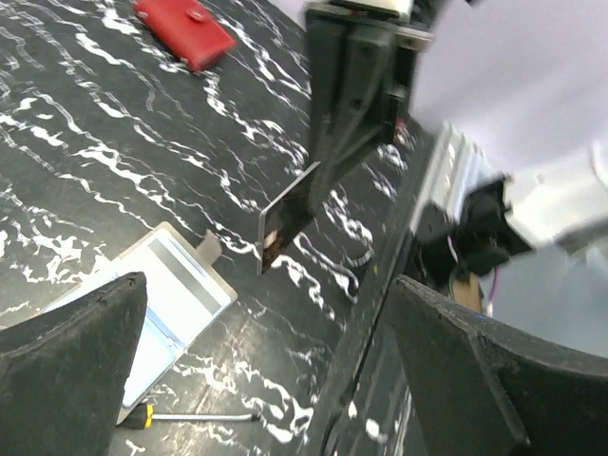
In a left-right flipped copy of this image, is the gripper to the left or right of the red wallet at x=183, y=24?
Answer:
Left
A robot must reject the incorrect claim about distance to the camera. Which does it reject: the thin credit card at x=284, y=218 is nearer or the red wallet at x=183, y=24 is nearer?
Answer:
The red wallet is nearer
Is the red wallet at x=183, y=24's pixel x-coordinate greater than half the image width?
Answer:
No
If a grayscale depth render shows close things white and distant things black, which would be whiter, the thin credit card at x=284, y=218 or the red wallet at x=183, y=24?
Answer:
The thin credit card
